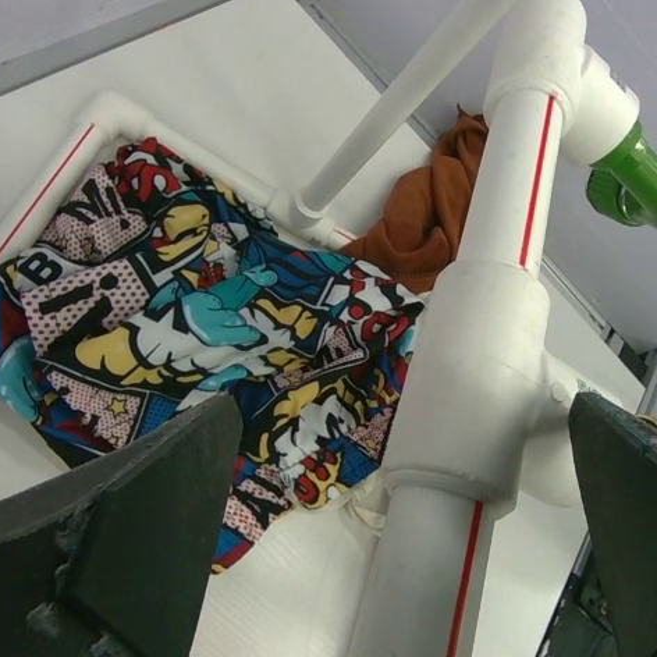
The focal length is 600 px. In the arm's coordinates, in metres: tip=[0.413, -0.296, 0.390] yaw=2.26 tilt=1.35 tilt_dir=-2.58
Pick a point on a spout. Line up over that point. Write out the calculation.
Spout: pixel (636, 191)
Where the gripper would land: (401, 400)
Offset right in the picture ≈ 0.130 m
Offset up in the picture ≈ 0.123 m
Picture right, in the arm's axes = (cos(yaw), sin(yaw)) = (cos(2.26), sin(2.26)) = (-0.636, 0.772)
Picture up, in the arm's axes = (-sin(yaw), cos(yaw)) = (-0.772, -0.636)
Move = offset right × picture right + offset up × picture up = 0.130 × (-0.636, 0.772) + 0.123 × (-0.772, -0.636) = (-0.178, 0.022) m
Target = tip + move = (0.413, -0.296) + (-0.178, 0.022) = (0.235, -0.274) m
Length of the move = √((-0.178)² + 0.022²) = 0.179 m
Lined up before the move (within 0.02 m)? 0.179 ≥ 0.02, so no
